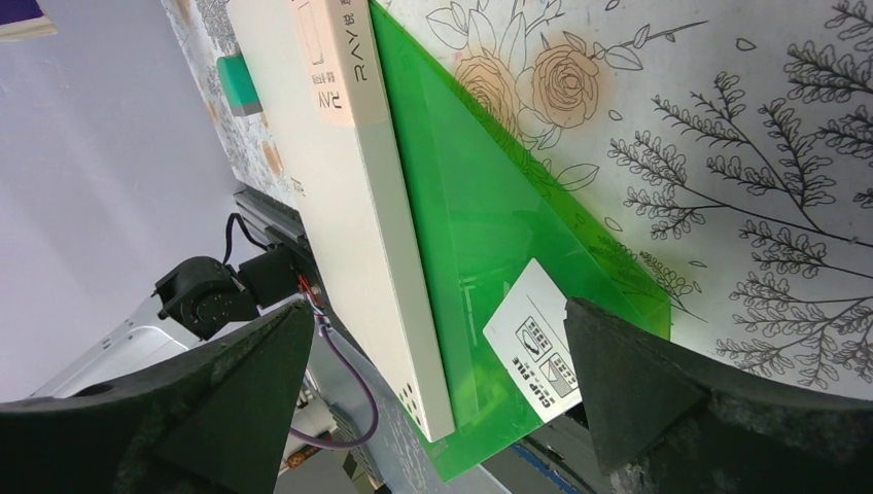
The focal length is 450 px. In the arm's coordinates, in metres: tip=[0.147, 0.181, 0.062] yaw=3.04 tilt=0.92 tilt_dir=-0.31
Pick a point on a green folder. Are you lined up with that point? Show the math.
Green folder: at (498, 216)
Where the gripper would land, going straight down: (536, 249)
Offset right in the picture ~ -0.023 m
Offset up in the picture ~ 0.002 m
Picture right, in the arm's axes = (cos(yaw), sin(yaw)) = (cos(3.04), sin(3.04)) = (-0.995, 0.101)
Picture up, in the arm's axes = (-sin(yaw), cos(yaw)) = (-0.101, -0.995)
Move = offset right * picture right + offset up * picture up = -0.023 * (-0.995, 0.101) + 0.002 * (-0.101, -0.995) = (0.023, -0.004) m
Target = tip + move = (0.147, 0.181) + (0.023, -0.004) = (0.170, 0.177) m
Distance to move = sqrt(0.023**2 + (-0.004)**2) = 0.023 m
Lined up (within 0.02 m)? 0.023 >= 0.02, so no
